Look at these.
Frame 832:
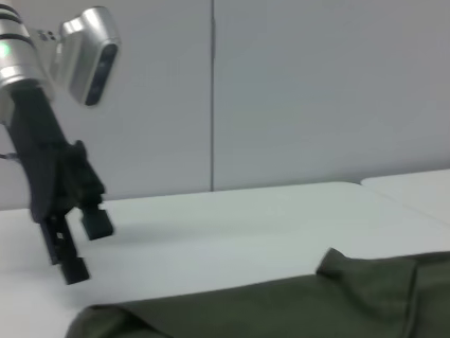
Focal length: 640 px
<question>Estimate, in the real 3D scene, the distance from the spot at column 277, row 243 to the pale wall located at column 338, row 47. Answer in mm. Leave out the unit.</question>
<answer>329</answer>
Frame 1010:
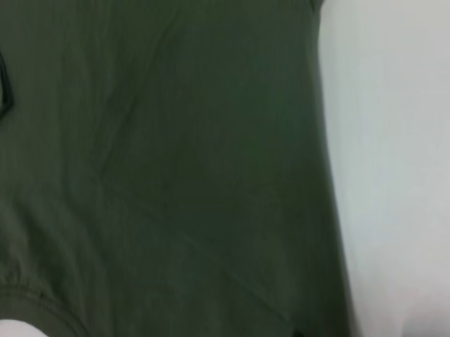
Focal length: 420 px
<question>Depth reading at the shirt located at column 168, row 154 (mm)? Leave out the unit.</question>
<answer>273</answer>
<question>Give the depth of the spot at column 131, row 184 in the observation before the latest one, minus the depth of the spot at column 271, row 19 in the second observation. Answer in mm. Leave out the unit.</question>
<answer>582</answer>
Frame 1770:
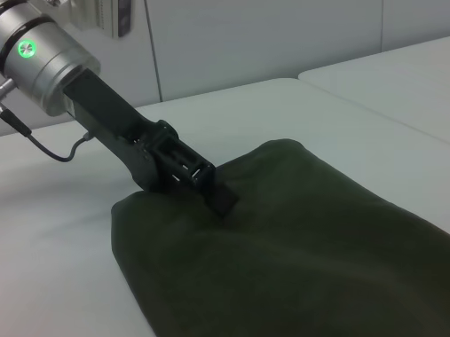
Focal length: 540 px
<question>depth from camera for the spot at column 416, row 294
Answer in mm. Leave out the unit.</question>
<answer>334</answer>
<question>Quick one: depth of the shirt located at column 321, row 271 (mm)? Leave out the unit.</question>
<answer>363</answer>
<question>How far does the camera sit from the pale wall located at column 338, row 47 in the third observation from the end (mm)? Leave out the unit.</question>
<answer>867</answer>
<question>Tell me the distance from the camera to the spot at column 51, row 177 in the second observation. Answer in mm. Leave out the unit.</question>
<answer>333</answer>
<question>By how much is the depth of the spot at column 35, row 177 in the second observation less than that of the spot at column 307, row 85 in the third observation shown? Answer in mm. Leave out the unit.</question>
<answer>424</answer>
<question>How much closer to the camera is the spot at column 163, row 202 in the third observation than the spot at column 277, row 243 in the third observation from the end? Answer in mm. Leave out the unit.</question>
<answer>190</answer>
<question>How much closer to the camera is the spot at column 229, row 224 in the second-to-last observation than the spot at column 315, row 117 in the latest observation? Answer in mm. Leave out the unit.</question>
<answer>403</answer>
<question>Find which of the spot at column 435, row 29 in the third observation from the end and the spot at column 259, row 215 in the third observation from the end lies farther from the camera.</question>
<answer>spot at column 435, row 29 in the third observation from the end</answer>
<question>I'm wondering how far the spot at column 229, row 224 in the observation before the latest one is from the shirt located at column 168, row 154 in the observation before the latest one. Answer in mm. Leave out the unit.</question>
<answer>63</answer>
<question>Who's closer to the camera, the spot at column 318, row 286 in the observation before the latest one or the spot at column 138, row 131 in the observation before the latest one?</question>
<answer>spot at column 318, row 286 in the observation before the latest one</answer>
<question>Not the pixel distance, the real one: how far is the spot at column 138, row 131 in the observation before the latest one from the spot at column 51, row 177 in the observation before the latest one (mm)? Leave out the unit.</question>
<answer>94</answer>
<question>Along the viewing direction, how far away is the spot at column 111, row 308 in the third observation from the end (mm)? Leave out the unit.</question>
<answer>478</answer>
